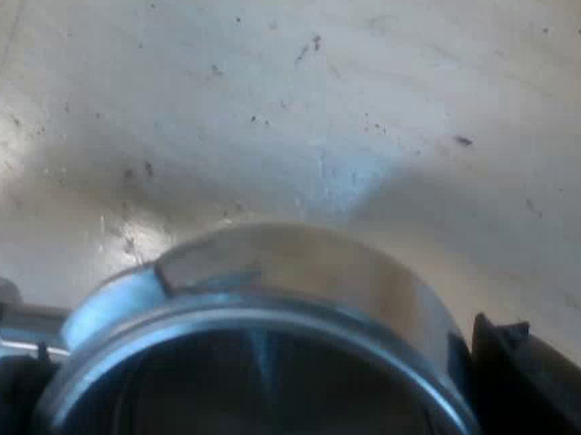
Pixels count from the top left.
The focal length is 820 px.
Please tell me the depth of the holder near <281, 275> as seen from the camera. ~107 millimetres
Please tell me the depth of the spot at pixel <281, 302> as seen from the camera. ~99 millimetres
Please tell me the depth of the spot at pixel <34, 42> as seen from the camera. ~267 millimetres
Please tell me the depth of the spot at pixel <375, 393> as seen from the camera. ~120 millimetres
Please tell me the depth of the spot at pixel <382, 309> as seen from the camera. ~110 millimetres
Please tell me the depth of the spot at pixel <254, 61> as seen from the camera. ~252 millimetres
